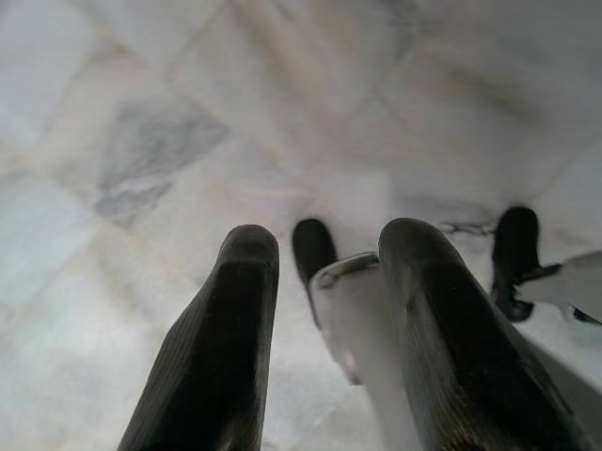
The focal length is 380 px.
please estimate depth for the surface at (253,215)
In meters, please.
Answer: 0.638 m.
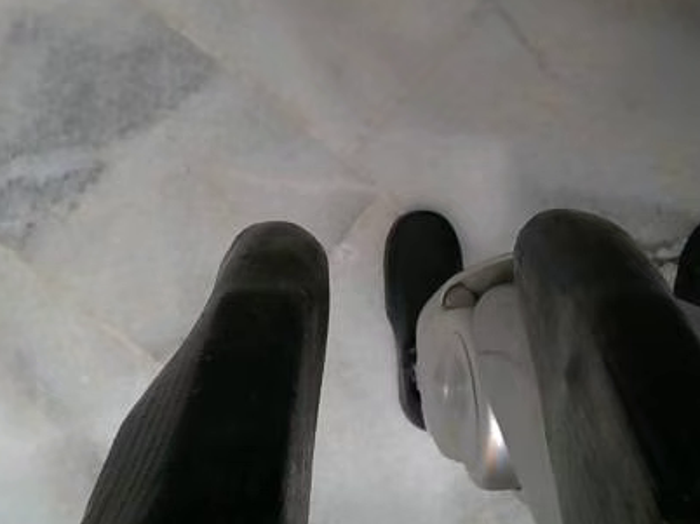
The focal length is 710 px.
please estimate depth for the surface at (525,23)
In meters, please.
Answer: 0.607 m.
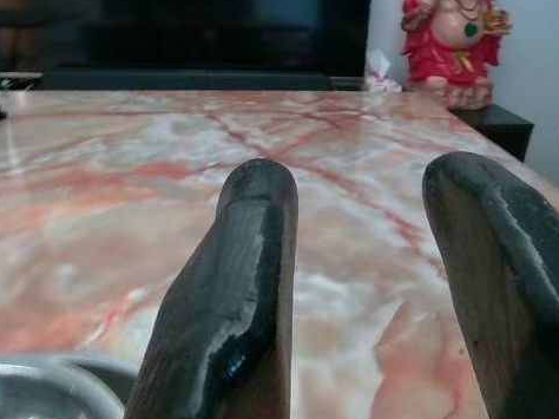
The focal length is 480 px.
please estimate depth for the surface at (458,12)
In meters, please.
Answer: 1.267 m.
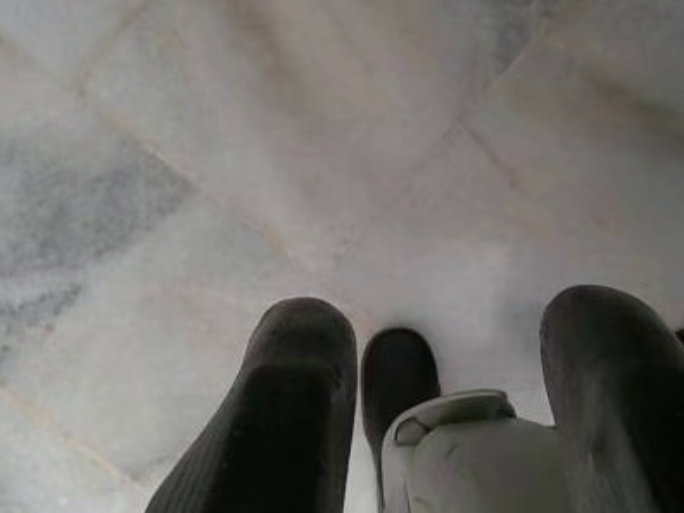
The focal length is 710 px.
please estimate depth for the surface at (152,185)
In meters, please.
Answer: 0.642 m.
